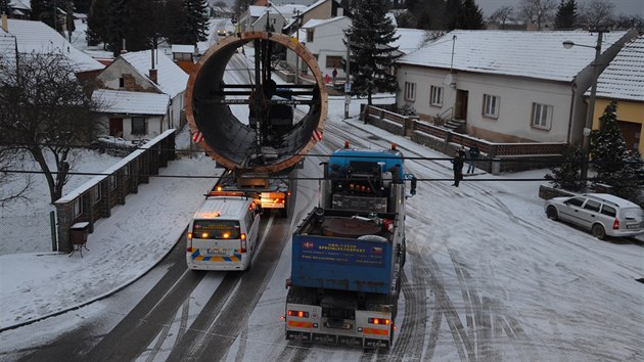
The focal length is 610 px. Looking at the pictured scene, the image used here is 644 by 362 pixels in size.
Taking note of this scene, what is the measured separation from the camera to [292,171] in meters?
24.0

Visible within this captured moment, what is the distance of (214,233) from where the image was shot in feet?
52.5

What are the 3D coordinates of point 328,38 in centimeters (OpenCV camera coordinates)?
(69, -1488, 6394)

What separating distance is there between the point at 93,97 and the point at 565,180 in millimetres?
25372

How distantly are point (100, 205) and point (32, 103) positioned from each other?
21.0 ft

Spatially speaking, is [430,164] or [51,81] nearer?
[51,81]

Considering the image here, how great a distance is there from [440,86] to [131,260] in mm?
27933

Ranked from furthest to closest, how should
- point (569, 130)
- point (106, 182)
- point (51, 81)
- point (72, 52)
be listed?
point (72, 52) > point (569, 130) > point (51, 81) > point (106, 182)

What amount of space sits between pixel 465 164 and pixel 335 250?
1920cm

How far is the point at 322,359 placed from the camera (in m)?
12.4

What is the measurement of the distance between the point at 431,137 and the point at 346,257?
23724 mm

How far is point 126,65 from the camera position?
126 ft

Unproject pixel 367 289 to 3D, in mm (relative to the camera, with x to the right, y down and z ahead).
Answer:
(907, 2172, 12227)

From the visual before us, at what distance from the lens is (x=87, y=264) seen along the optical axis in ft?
56.0

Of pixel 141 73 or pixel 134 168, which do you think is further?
pixel 141 73

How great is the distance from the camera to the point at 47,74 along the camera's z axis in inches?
1015

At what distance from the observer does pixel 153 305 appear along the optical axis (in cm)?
1484

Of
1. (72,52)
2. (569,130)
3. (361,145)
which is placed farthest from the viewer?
(72,52)

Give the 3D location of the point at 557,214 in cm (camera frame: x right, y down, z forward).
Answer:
(867, 122, 2255)

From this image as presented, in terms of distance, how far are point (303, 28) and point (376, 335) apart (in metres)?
60.1

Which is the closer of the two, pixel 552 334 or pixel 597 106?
pixel 552 334

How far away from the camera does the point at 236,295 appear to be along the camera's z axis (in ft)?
51.1

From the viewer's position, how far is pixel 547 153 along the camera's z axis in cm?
2953
